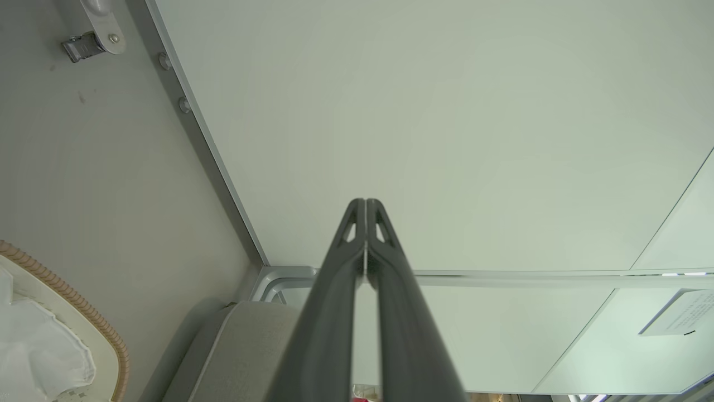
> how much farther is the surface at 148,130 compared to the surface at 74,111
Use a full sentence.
From the camera, the surface at 148,130 is more distant than the surface at 74,111 by 14.2 cm.
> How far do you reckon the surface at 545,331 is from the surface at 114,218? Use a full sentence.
The real-world distance between the surface at 545,331 and the surface at 114,218 is approximately 127.9 cm.
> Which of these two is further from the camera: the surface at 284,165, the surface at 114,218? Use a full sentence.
Of the surface at 284,165 and the surface at 114,218, the one farther from the camera is the surface at 284,165.
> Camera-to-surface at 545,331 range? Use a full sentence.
In camera coordinates, the surface at 545,331 has a depth of 93.2 cm.
